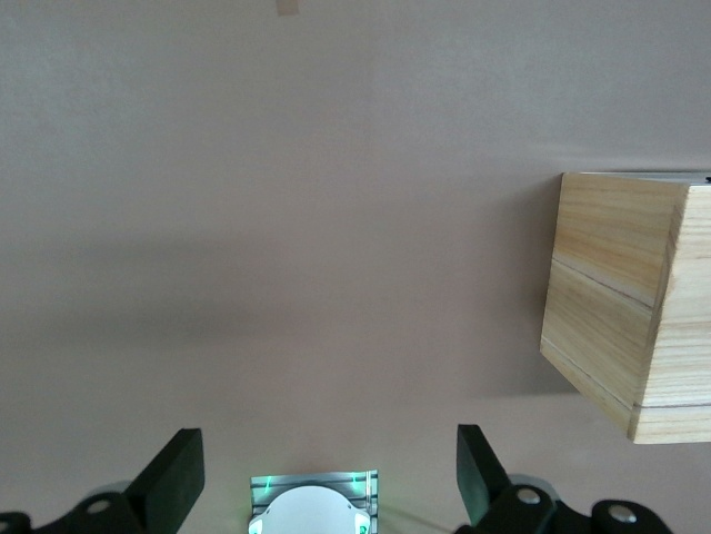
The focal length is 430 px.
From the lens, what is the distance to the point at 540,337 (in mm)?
616

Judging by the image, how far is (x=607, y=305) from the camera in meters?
0.456

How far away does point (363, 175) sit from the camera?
53.4cm

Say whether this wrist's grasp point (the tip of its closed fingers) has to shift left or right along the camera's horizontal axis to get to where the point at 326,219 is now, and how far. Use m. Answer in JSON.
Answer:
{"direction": "left", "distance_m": 0.031}

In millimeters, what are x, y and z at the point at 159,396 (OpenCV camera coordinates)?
(-278, 174, 596)

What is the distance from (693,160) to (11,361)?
0.938 meters

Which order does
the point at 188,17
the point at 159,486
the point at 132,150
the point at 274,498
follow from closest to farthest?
the point at 159,486 < the point at 188,17 < the point at 132,150 < the point at 274,498

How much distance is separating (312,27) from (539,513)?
1.699 feet

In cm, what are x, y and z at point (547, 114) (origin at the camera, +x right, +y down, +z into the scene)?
(23.4, -19.6, 53.1)

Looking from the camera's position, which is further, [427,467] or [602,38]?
[427,467]

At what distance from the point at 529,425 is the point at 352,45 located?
0.588 metres

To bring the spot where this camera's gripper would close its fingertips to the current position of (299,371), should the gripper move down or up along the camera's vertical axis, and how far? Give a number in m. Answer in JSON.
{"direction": "down", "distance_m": 0.076}

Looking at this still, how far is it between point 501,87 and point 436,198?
153 mm

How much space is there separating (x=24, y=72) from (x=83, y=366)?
36.2 cm

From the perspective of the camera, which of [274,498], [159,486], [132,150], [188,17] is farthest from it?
[274,498]

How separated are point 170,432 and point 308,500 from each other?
0.226 metres

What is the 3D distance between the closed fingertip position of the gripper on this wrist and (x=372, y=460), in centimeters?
53.8

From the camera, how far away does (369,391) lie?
0.619 metres

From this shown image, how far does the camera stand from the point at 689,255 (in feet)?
1.227

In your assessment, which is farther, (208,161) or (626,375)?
(208,161)

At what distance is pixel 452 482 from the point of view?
676 mm

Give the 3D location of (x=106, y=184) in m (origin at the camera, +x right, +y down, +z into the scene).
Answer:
(-0.304, -0.105, 0.513)

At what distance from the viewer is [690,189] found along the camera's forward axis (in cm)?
35.6

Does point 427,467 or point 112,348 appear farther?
point 427,467

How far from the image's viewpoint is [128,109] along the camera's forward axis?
0.493 metres

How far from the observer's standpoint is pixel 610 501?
0.329 ft

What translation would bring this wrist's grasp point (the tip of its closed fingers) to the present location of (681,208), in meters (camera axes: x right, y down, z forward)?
(0.284, -0.116, 0.198)
